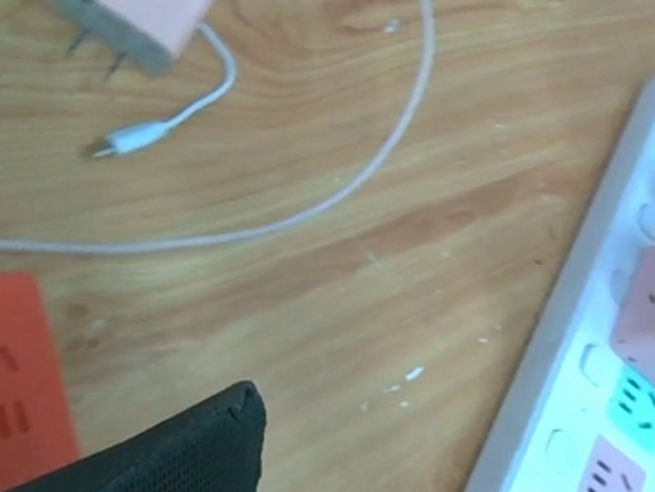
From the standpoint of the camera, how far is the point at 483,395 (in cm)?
33.1

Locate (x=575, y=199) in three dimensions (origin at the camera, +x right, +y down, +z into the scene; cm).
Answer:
(12.3, -2.4, 38.2)

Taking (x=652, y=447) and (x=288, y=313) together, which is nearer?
(x=288, y=313)

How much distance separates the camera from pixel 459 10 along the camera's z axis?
37.7cm

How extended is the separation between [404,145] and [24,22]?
0.14m

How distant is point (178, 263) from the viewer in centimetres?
28.9

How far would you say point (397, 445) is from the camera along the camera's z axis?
1.010 feet

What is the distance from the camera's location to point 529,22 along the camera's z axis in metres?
0.40

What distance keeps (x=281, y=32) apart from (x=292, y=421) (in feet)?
0.50

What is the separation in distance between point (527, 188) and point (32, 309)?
23.0 cm

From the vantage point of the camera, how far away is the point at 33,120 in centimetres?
28.1

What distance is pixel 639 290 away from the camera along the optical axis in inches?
13.13

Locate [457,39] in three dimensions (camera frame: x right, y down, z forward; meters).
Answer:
(0.062, -0.096, 0.372)

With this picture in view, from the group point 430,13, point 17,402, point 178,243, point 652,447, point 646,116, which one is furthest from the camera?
point 646,116

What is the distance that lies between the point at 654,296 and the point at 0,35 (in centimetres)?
25.9

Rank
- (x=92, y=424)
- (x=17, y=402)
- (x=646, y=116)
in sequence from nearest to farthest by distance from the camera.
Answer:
(x=17, y=402) → (x=92, y=424) → (x=646, y=116)

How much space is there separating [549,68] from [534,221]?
85mm

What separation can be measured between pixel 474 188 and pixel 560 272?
60mm

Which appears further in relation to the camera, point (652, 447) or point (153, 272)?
point (652, 447)

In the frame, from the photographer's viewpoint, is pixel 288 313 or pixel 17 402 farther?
pixel 288 313

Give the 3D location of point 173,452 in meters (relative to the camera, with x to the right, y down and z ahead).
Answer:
(-0.020, 0.028, 0.113)

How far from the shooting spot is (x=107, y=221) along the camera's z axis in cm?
28.2

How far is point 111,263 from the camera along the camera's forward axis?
279mm
